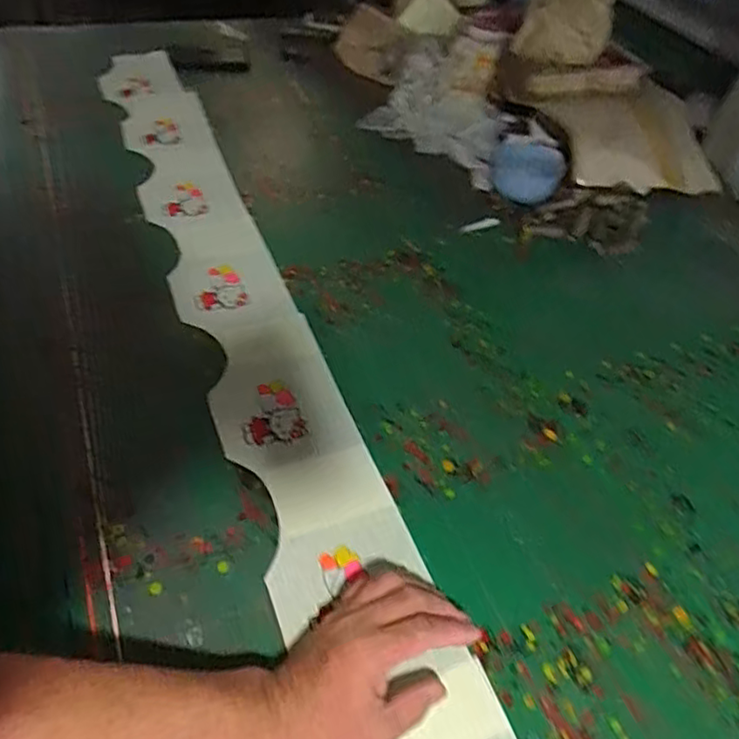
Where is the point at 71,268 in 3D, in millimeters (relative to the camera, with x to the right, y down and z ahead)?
(-454, -155, 975)

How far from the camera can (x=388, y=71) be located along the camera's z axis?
50.60 inches

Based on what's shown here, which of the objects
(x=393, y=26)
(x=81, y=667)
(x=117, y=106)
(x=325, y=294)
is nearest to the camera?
(x=81, y=667)

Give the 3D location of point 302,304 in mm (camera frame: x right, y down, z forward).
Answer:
(-86, -83, 813)

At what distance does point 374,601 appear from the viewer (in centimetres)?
48.5

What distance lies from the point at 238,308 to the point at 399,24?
749mm

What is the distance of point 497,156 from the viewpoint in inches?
41.10

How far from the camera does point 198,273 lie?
83.1 cm

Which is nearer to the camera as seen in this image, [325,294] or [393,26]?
[325,294]

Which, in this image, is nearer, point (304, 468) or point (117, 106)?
point (304, 468)

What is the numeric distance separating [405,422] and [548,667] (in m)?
0.272

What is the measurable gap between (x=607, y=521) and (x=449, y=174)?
0.602 metres

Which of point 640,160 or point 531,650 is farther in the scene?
point 640,160

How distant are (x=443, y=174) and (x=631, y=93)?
38.7 cm

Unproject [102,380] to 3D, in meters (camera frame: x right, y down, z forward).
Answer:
(-0.335, 0.014, 0.805)

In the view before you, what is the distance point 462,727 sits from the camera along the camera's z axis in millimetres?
495

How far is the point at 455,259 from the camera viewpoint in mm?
885

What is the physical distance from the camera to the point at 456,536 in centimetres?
61.2

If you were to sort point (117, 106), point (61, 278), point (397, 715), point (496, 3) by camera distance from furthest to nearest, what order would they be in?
point (496, 3) > point (117, 106) > point (61, 278) > point (397, 715)

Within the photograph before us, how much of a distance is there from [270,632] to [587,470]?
0.359 meters

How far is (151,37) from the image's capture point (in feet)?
3.805

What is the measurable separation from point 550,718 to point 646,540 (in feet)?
0.670

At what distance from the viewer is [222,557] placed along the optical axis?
1.919 feet
